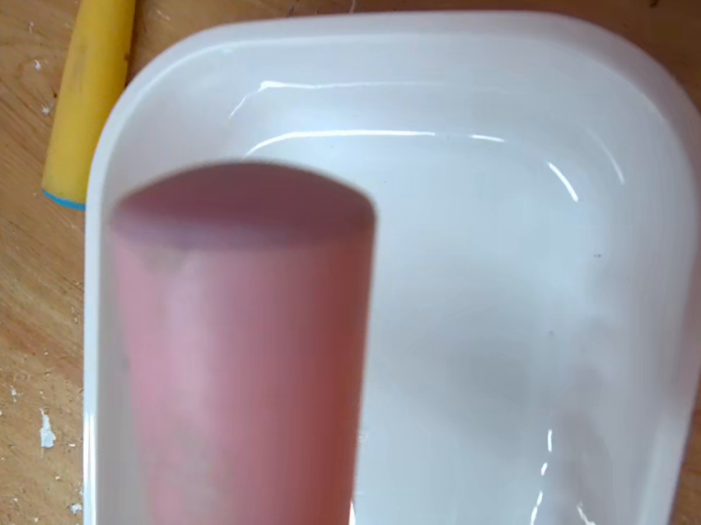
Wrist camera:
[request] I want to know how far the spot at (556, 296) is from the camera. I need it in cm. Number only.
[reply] 20
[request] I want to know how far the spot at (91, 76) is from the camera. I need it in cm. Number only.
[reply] 22
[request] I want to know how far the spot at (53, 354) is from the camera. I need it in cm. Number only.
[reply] 25
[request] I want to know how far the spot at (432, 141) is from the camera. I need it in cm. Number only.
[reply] 21
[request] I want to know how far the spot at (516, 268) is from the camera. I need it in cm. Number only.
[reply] 20
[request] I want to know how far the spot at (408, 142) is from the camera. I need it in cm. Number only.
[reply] 21
